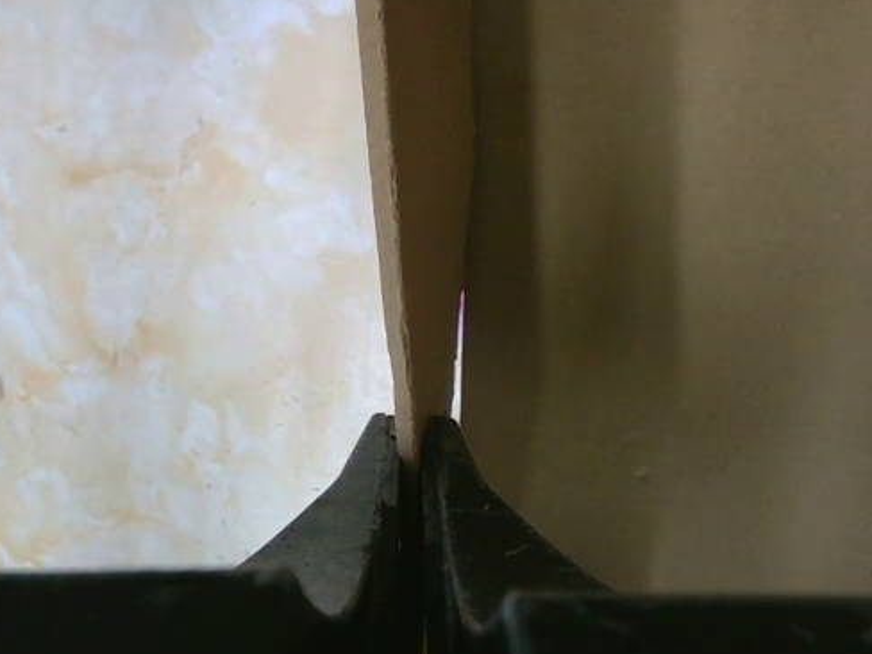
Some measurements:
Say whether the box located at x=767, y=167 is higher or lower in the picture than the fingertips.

Higher.

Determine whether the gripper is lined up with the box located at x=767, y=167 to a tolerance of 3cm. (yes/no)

No.

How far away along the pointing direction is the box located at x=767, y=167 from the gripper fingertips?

4.5cm forward.

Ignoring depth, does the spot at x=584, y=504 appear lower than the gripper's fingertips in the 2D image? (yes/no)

Yes.

